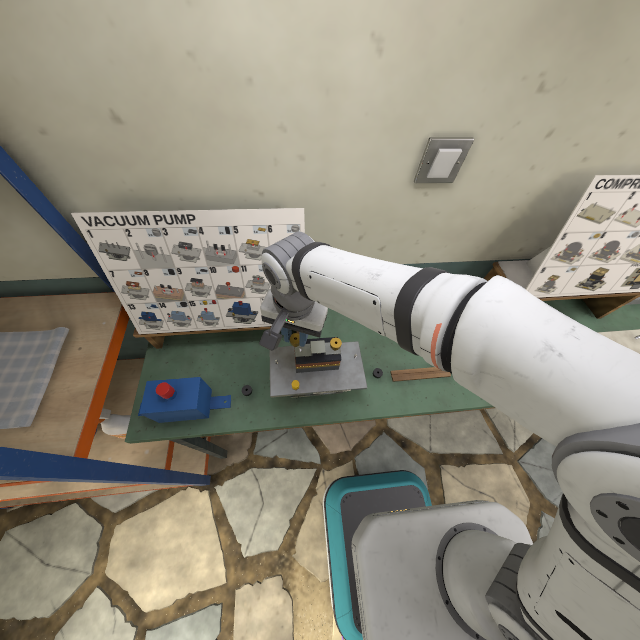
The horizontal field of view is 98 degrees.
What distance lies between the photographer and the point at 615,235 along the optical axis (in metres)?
0.643

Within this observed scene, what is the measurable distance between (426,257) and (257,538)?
1.371 meters

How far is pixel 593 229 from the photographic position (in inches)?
24.61

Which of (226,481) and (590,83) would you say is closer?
(590,83)

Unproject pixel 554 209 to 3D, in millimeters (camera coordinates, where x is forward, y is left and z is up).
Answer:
(675, -575, 271)

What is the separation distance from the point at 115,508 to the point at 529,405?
5.681ft

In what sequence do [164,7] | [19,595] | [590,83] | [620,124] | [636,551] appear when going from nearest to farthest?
[636,551] < [164,7] < [590,83] < [620,124] < [19,595]

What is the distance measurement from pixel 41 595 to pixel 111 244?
1.546m

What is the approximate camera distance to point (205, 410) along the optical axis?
67.2 centimetres

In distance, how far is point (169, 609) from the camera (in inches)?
43.67

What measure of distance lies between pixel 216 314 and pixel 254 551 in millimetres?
1160

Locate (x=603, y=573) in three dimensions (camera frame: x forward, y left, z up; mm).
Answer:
(189, -195, -174)

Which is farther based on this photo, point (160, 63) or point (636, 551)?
point (160, 63)

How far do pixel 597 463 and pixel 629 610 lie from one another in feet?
0.521

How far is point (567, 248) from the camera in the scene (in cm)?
65.1

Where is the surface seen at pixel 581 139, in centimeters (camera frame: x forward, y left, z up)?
(53.2, -50.5, 34.9)

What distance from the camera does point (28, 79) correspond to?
1.243 feet

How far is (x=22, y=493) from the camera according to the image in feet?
2.788

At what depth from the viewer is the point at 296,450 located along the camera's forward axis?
142.9 centimetres

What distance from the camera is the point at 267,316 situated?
483 mm

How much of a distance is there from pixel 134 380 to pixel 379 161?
3.641 feet

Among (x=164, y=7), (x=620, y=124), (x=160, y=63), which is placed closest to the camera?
(x=164, y=7)
